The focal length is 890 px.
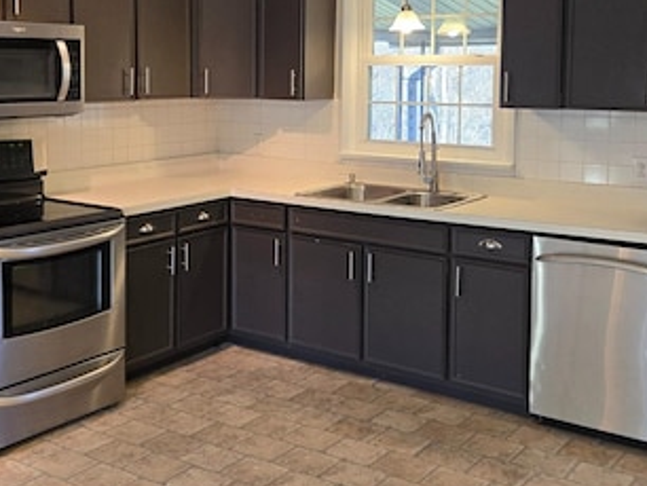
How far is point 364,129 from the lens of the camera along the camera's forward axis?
5072mm

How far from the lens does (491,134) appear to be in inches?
182

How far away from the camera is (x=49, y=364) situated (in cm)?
372

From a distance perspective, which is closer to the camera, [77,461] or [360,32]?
[77,461]

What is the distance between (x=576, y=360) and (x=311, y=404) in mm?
1187

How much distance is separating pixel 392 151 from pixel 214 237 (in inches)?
43.7

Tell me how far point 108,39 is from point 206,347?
1727mm

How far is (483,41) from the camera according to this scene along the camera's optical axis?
4.62 m

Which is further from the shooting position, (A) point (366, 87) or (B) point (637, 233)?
(A) point (366, 87)

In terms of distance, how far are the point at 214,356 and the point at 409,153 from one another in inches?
60.0

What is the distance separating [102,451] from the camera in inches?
144

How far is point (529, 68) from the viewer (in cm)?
412

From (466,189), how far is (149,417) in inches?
77.8

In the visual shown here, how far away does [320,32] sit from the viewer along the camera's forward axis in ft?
16.1

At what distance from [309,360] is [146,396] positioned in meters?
0.91

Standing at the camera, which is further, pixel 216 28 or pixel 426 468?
pixel 216 28

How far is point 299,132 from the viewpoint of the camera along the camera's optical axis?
526 centimetres

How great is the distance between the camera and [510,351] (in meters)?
4.06

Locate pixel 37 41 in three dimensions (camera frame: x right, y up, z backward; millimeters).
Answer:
(-1284, 901, -3844)

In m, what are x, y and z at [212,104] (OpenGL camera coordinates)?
(-0.70, 0.87, -5.51)

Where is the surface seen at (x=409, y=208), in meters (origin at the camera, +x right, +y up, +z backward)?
(0.40, 0.17, -4.19)
